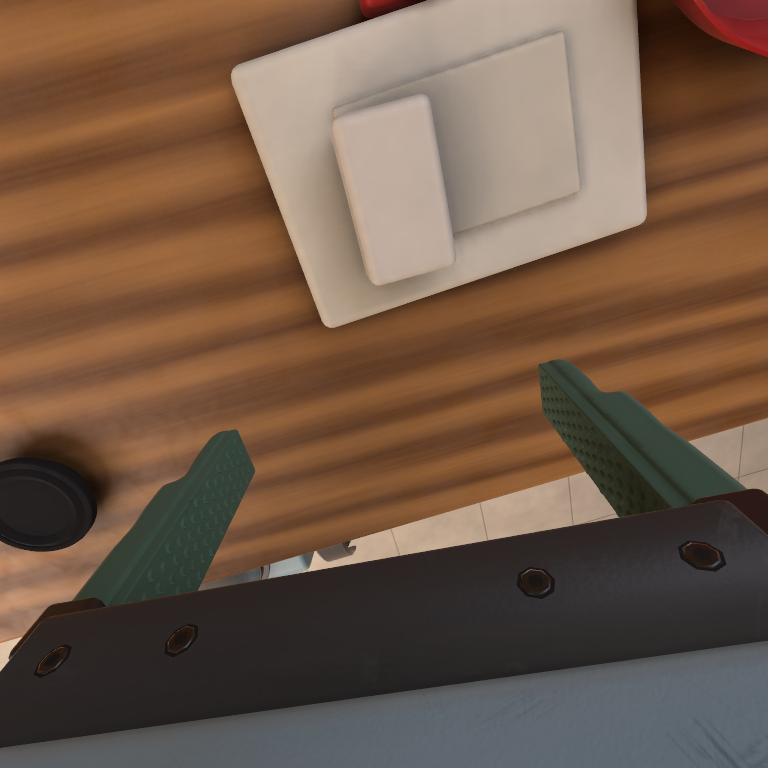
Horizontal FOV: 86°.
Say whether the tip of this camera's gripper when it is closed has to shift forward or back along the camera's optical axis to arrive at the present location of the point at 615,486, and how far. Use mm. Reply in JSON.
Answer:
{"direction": "back", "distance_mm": 53}

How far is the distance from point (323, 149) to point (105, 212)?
16.8 centimetres

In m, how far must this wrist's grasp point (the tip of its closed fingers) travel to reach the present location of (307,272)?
0.192

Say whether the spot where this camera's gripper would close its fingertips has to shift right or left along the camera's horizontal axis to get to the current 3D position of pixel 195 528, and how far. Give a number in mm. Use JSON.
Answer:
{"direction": "left", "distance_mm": 55}

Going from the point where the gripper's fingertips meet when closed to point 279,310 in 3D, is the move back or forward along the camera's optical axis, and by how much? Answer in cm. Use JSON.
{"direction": "forward", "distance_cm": 19.0}

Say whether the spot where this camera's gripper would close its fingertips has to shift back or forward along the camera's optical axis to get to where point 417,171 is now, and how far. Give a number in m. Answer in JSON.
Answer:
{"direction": "forward", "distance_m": 0.096}

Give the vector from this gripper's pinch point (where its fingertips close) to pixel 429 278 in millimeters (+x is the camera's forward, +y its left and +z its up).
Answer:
(166, -34, 95)

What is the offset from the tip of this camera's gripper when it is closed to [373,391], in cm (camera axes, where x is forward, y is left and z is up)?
(22.7, 1.1, 0.7)

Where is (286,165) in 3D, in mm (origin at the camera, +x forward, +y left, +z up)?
(279, 66, 148)

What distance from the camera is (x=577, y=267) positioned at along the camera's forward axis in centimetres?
35.9

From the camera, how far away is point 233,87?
28.4cm

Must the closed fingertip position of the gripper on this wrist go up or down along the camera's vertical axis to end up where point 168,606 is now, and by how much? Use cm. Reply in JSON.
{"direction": "down", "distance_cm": 2.2}

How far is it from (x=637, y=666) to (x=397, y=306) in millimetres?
302

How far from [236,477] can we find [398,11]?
295 millimetres

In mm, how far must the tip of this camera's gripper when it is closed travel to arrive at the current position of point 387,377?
225

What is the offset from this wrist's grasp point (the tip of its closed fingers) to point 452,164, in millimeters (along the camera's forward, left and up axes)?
(134, -46, 166)

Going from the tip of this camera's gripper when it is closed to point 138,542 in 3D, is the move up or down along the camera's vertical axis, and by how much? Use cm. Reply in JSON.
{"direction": "down", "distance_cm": 2.6}

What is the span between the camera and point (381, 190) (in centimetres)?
25.0

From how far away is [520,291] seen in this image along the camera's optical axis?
361 millimetres

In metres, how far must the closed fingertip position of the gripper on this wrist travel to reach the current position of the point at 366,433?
0.245
